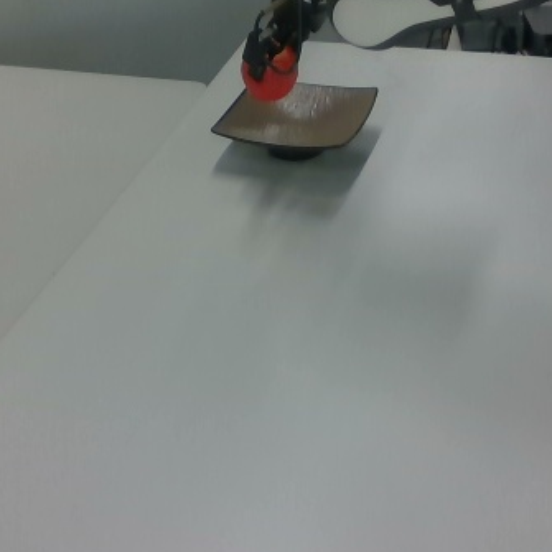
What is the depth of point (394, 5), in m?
1.066
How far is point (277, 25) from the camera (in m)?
1.291
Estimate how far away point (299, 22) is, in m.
1.271
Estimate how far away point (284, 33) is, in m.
1.308
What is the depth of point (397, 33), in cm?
109.3
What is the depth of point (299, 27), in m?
1.279
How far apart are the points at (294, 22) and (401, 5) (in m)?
0.231
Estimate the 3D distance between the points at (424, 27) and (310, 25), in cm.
23.2
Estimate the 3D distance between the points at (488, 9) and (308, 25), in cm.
29.6
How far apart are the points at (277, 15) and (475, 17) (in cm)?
30.8
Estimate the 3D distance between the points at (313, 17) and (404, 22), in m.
0.211
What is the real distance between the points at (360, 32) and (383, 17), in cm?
3.3
